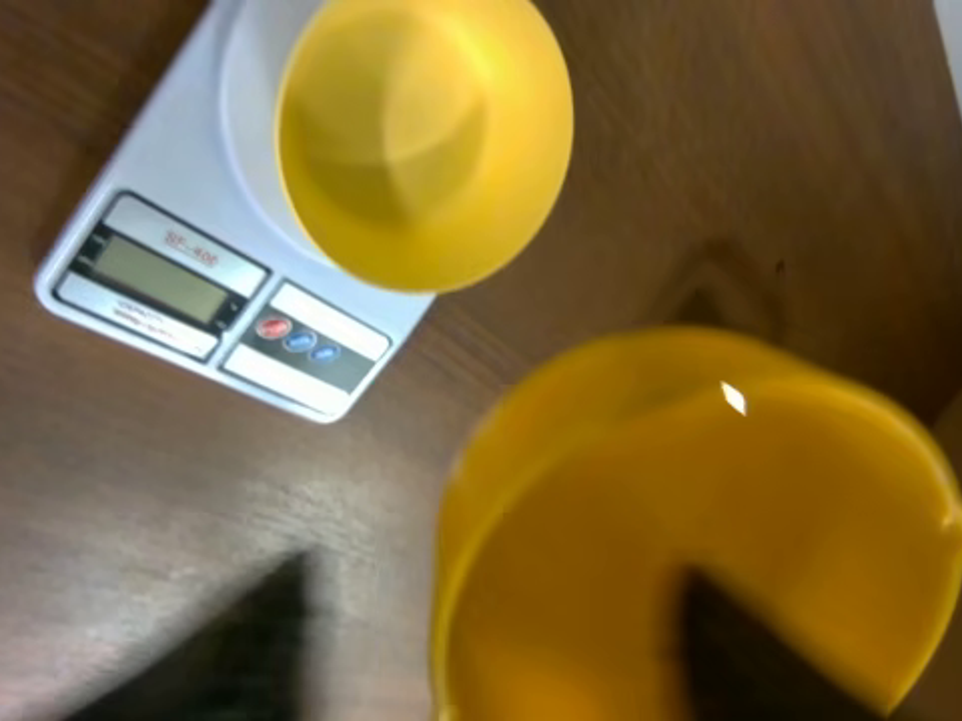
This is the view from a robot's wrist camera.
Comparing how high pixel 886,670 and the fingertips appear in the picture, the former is lower.
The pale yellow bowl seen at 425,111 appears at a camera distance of 27.6cm.
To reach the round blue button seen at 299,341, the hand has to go left.
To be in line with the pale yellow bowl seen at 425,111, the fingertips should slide 3.3cm to the left.
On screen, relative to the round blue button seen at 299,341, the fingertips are lower.
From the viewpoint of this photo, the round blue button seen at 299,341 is 31.8cm away.
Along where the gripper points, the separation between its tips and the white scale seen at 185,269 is 19.5cm.
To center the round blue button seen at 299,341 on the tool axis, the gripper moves 9.9cm to the left and 5.9cm down.
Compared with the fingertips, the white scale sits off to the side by 13.5cm to the left.
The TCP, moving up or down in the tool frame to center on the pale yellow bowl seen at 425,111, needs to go 4.6cm up.
